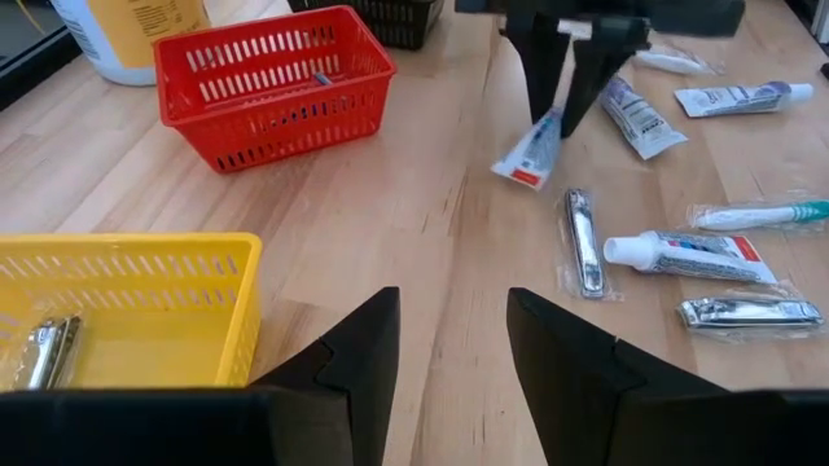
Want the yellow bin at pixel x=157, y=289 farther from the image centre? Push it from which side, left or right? right
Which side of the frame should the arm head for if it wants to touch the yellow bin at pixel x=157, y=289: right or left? left
